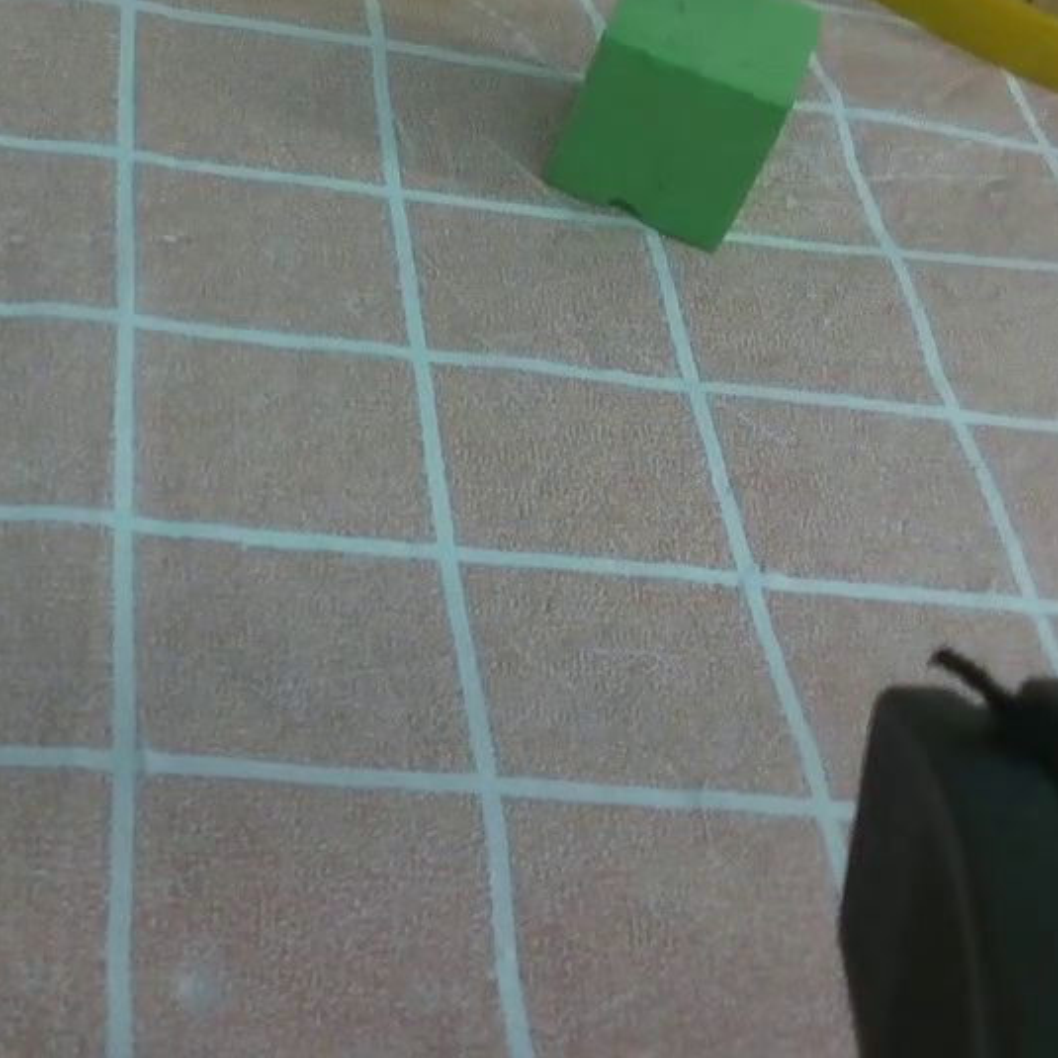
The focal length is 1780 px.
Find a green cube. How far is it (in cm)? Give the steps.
Position in the image: (697, 76)
Edge pixels: (594, 59), (775, 138)
Size in pixels = sqrt((775 - 594)^2 + (138 - 59)^2) = 197 px
Actual size: about 3.4 cm
Distance = focal length * actual size / size in pixels = 1780 * 3.4 / 197 = 30.7 cm
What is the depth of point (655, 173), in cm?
31.9
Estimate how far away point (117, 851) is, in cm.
22.0
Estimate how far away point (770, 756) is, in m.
0.25
